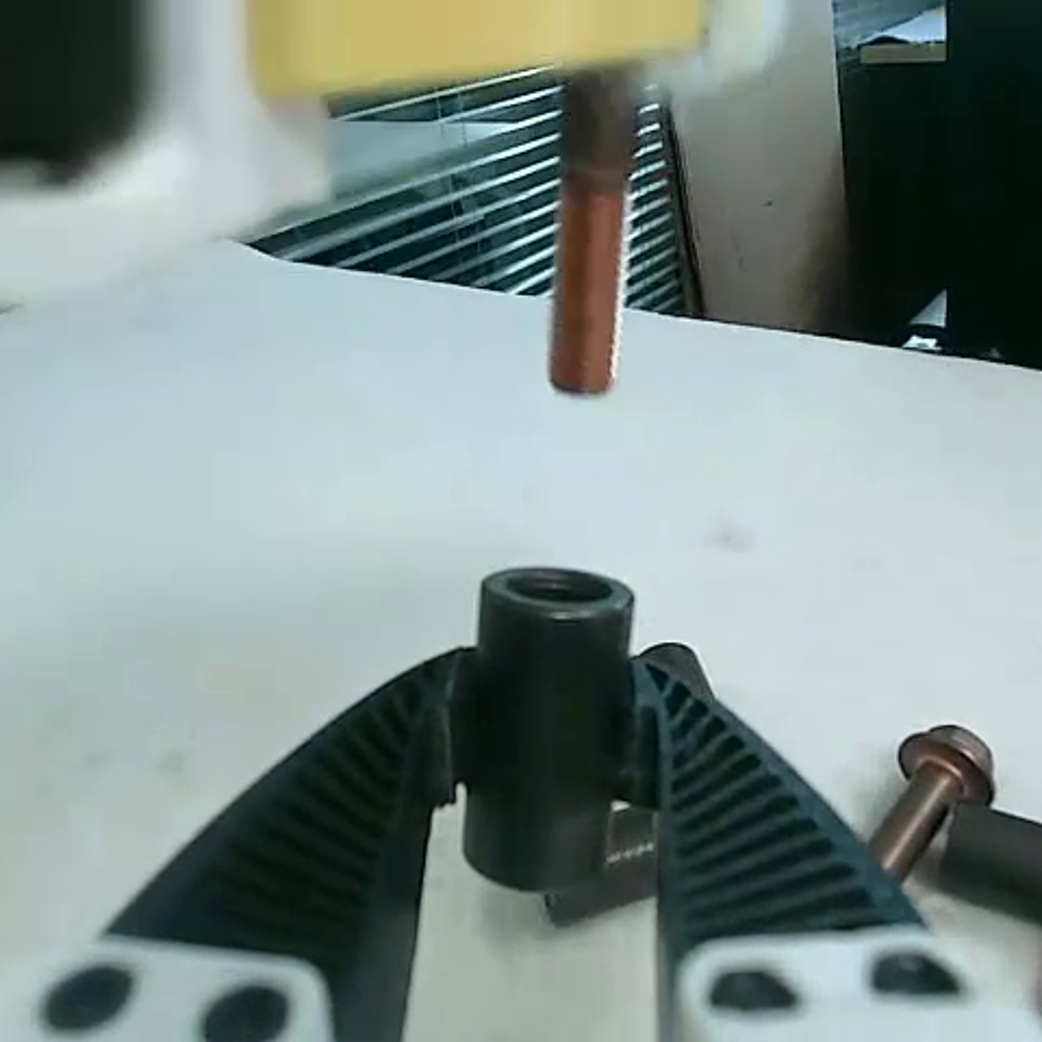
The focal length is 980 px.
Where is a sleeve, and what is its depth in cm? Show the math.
Position in the image: (548, 739)
Opposite edges: (537, 890), (548, 567)
Apparent size = sqrt((548 - 537)**2 + (890 - 567)**2) = 323 px
Actual size ~ 4.0 cm
Depth = focal length * actual size / apparent size = 980 * 4.0 / 323 = 12.1 cm
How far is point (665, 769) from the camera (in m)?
0.105
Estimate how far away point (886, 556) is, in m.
0.306
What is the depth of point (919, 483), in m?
0.344
